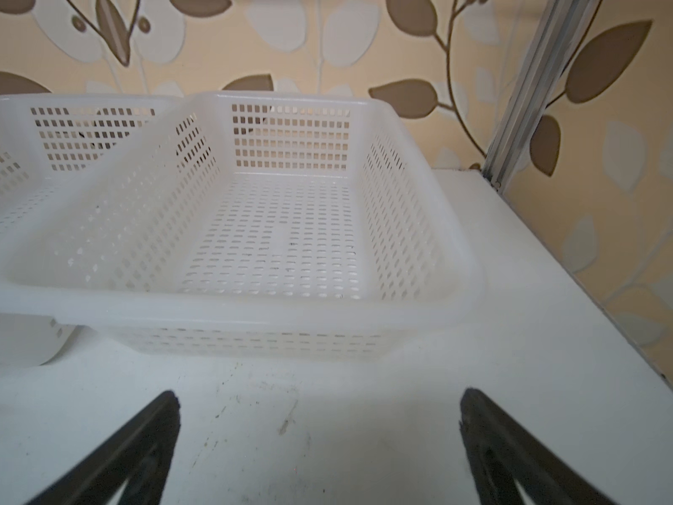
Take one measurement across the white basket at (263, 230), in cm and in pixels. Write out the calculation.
Actual size ≈ 25.6 cm
Edge pixels: (32, 217), (460, 230)
Size in pixels = √((460 − 32)² + (230 − 217)²) = 428 px
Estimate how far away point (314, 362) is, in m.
0.221
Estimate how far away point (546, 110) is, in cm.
42.0
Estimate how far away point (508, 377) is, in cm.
21.5
